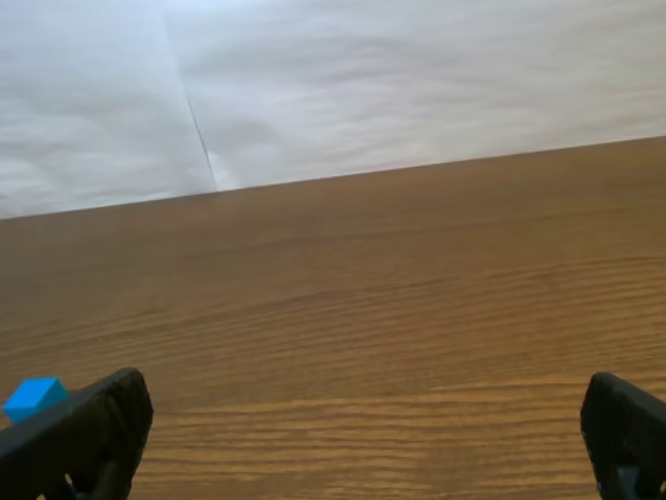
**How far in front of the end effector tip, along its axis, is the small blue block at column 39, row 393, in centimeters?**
15.7 centimeters

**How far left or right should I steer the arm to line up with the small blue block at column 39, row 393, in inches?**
left: 9.2 inches

